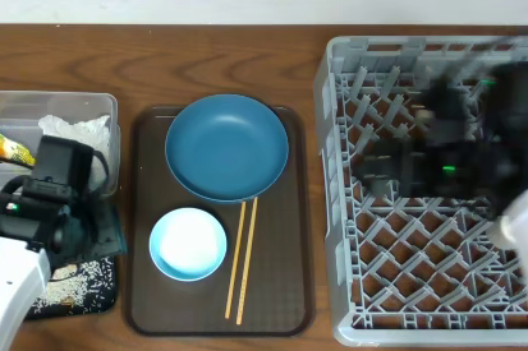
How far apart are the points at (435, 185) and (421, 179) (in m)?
0.018
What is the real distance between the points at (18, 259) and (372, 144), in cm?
40.0
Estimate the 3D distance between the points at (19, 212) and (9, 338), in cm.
11.6
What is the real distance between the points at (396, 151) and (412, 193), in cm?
4.9
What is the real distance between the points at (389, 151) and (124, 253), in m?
0.333
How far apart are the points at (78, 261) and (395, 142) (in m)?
0.393
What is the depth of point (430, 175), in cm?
63.1
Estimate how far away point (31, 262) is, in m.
0.505
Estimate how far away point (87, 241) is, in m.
0.671
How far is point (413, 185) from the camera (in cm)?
64.1
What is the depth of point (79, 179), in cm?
62.0
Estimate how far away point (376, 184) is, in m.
0.655
